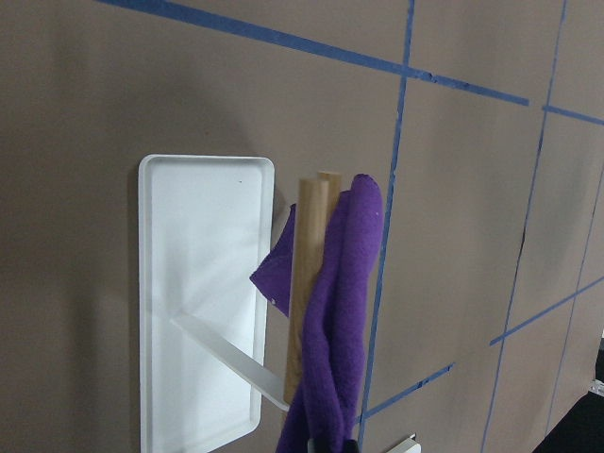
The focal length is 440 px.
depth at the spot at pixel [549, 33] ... 668mm
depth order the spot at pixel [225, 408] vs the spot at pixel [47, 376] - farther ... the spot at pixel [225, 408]
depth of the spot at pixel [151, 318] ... 314mm
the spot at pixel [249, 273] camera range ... 366mm
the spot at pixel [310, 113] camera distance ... 378mm
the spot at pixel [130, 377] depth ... 314mm
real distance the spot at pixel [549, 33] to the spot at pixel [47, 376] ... 773mm
